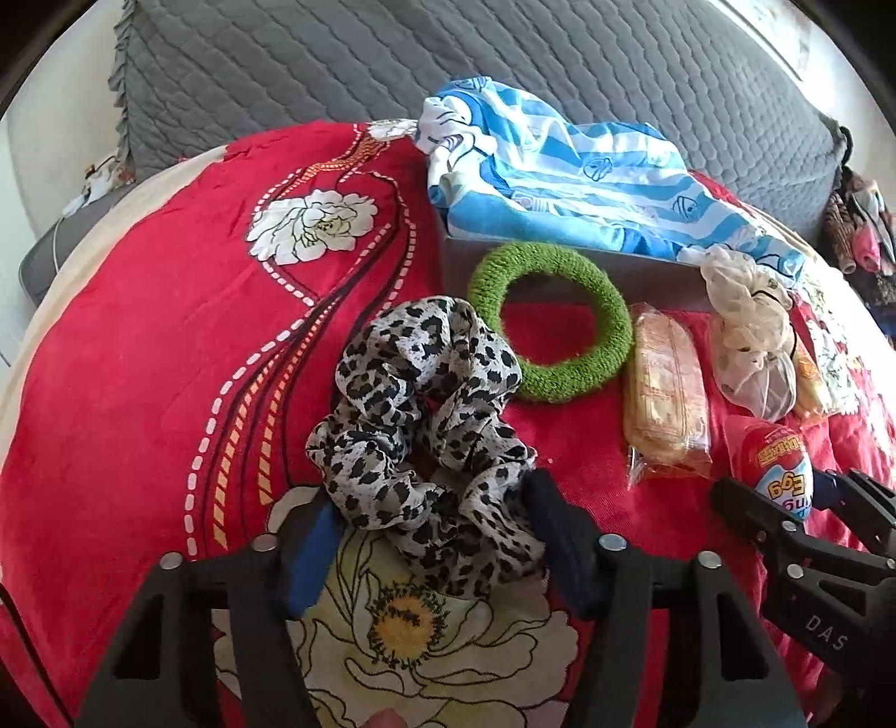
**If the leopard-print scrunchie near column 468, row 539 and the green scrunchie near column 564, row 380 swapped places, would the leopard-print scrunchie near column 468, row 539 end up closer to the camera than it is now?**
no

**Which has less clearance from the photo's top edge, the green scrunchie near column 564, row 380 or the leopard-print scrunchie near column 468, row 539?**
the green scrunchie

